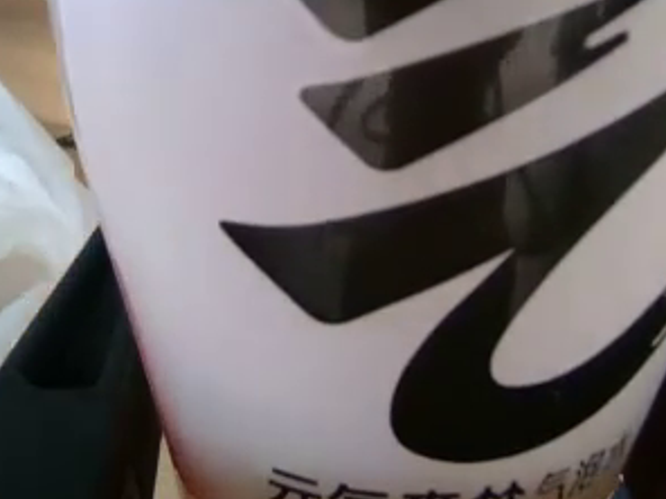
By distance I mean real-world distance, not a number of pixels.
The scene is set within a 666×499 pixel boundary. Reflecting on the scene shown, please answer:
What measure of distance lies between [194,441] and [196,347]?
0.053ft

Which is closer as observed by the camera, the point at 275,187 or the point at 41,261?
the point at 275,187

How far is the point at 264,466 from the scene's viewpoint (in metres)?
0.077

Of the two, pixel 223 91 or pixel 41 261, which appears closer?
pixel 223 91

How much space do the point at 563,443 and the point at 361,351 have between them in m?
0.025

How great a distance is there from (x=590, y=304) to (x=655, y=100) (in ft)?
0.062

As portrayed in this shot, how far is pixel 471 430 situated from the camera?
70mm

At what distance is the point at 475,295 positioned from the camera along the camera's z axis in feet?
0.203

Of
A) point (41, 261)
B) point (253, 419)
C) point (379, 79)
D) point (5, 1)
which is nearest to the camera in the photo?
point (379, 79)

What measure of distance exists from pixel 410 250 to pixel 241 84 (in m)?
0.019

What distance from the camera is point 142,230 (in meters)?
0.066

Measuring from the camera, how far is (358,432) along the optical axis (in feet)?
0.232

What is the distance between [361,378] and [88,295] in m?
0.042

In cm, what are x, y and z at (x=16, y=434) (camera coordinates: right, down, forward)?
(-3.1, 1.8, 7.3)

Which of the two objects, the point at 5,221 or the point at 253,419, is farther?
the point at 5,221

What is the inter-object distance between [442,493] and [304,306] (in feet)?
0.086

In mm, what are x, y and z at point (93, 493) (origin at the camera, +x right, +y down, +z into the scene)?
(-22, 22, 69)

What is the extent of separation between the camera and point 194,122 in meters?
0.056

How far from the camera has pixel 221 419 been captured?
7.6cm

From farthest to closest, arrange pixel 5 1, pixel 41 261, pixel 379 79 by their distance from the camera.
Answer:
1. pixel 5 1
2. pixel 41 261
3. pixel 379 79

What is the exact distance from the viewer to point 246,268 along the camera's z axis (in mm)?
62

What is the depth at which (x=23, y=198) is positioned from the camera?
366 mm

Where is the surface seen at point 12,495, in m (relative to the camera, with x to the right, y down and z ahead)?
(-0.029, 0.022, 0.068)
